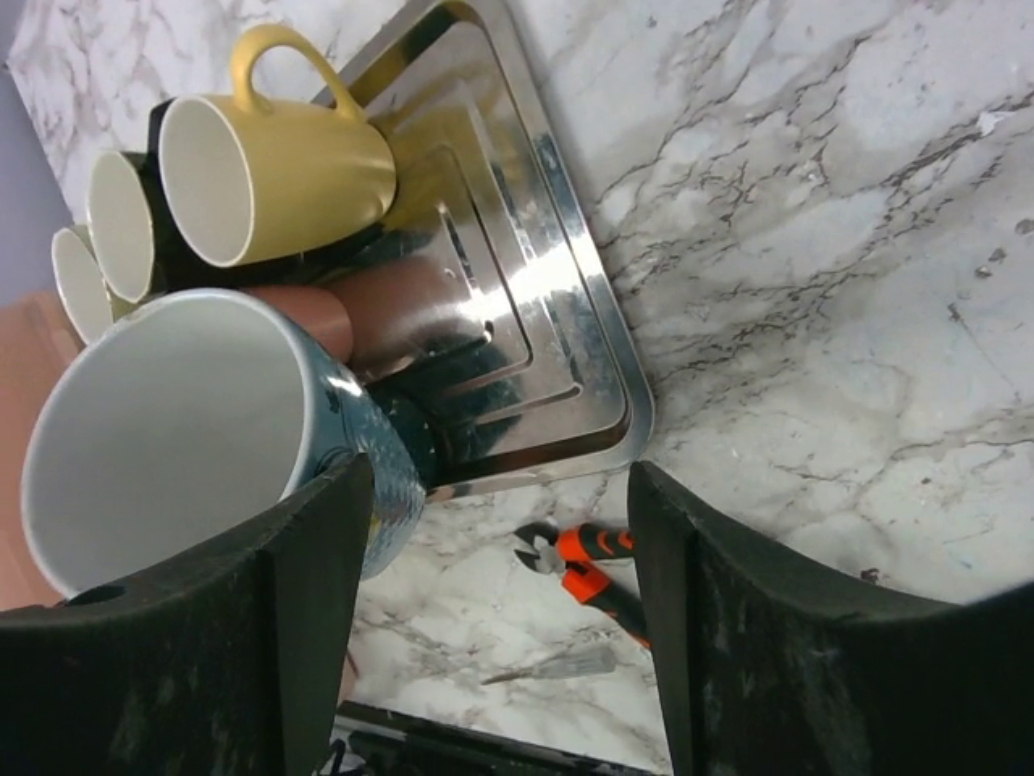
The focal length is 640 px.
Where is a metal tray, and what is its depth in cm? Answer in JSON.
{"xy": [487, 316], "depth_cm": 36.3}
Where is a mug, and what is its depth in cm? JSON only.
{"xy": [205, 408], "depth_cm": 20.6}
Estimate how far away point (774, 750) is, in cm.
6.8
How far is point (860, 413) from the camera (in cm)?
26.3
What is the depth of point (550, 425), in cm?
36.1
